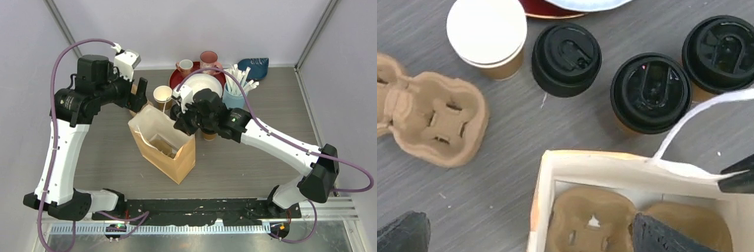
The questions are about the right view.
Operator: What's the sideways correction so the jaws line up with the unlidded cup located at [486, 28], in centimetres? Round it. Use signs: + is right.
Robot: -5
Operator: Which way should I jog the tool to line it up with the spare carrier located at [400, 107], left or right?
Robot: left
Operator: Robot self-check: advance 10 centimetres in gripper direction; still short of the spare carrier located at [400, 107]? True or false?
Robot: true
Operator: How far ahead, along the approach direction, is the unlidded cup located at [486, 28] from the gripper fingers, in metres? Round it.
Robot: 0.31
